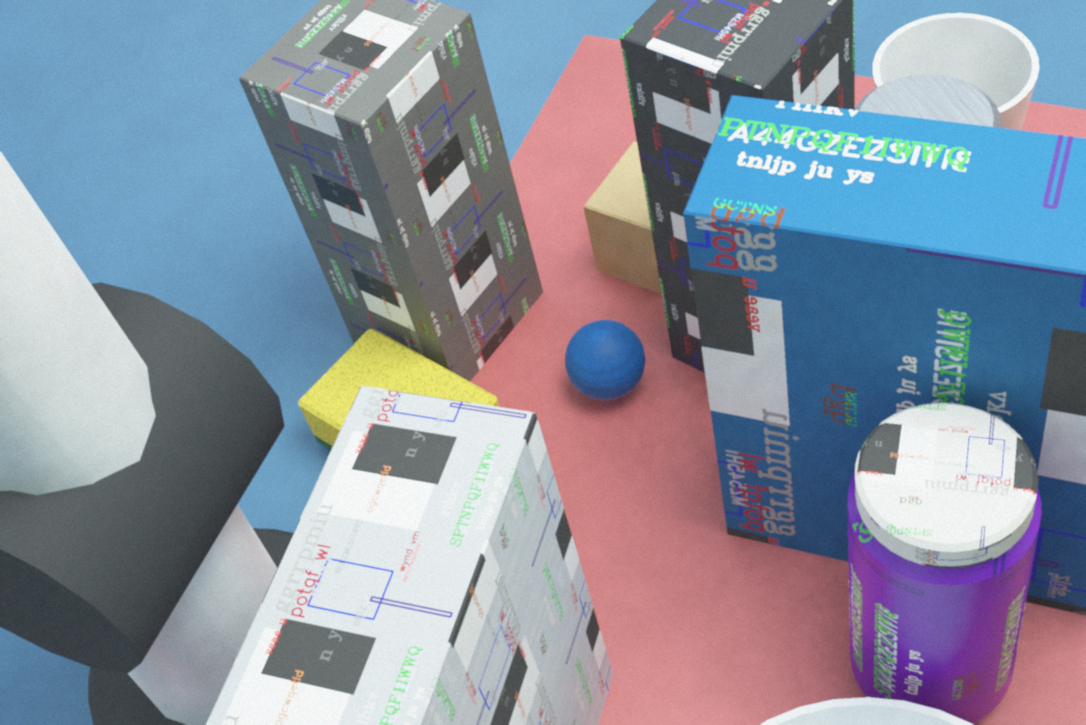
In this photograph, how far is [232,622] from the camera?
578 mm

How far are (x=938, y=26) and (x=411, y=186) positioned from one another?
0.937ft

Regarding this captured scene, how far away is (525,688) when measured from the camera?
52.2 cm

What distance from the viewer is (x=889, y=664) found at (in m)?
0.568

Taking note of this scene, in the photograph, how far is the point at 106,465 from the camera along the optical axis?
0.489 meters

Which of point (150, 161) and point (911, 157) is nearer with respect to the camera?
point (911, 157)

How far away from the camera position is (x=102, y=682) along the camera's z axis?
644 mm

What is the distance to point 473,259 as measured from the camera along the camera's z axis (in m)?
0.715

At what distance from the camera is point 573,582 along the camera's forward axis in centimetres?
56.1

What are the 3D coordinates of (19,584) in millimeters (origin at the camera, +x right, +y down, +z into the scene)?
(-176, 75, 495)

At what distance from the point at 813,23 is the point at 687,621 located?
0.863 feet

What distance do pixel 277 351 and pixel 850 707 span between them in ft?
1.226

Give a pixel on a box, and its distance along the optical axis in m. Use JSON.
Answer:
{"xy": [400, 174], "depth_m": 0.641}

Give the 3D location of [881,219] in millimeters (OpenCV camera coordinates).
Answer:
(113, -48, 491)

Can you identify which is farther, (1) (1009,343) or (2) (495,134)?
(2) (495,134)

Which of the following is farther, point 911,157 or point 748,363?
point 748,363

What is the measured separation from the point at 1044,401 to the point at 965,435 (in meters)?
0.032

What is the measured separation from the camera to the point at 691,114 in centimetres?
58.9
